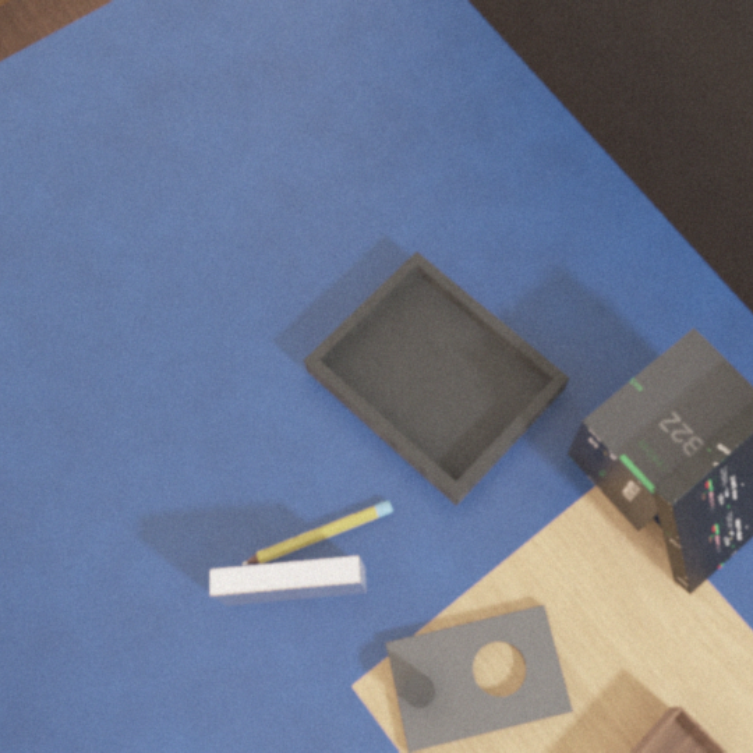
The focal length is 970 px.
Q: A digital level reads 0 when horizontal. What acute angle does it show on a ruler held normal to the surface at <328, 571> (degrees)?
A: 90
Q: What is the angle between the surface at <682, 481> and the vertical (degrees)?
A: 65
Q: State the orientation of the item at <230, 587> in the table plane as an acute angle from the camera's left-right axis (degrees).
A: 4
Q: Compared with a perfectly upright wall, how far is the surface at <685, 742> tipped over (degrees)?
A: 90
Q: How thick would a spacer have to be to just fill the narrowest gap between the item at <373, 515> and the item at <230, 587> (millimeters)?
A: 10
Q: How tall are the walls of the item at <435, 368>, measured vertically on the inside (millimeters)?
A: 17
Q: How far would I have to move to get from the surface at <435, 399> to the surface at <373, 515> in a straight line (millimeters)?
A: 102
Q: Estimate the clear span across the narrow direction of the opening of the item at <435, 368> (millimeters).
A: 110
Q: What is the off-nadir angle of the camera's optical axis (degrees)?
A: 20
